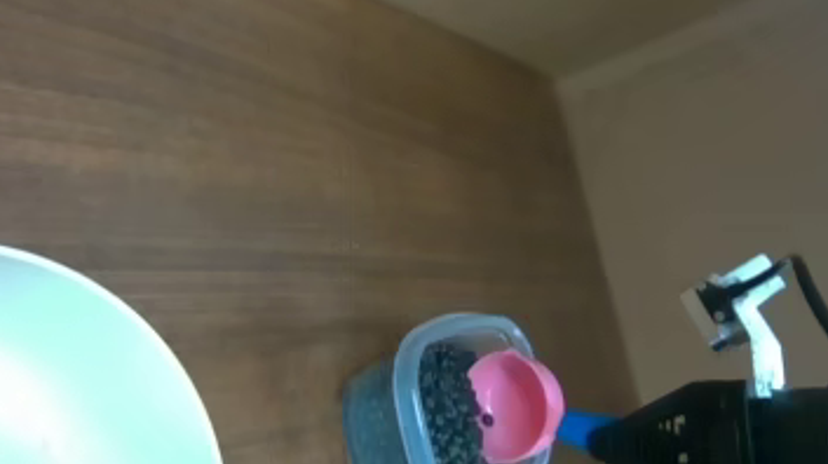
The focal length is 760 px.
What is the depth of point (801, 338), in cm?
78.4
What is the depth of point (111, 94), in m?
0.401
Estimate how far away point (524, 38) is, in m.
0.795
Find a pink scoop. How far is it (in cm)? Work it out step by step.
Pixel: (519, 392)
Edges: (510, 349), (528, 456)
Size in the image = √((528 − 510)² + (456 − 349)²) = 109 px
Real size ≈ 6.9 cm
Distance = focal length × real size ÷ size in the image = 760 × 6.9 ÷ 109 = 48.1 cm
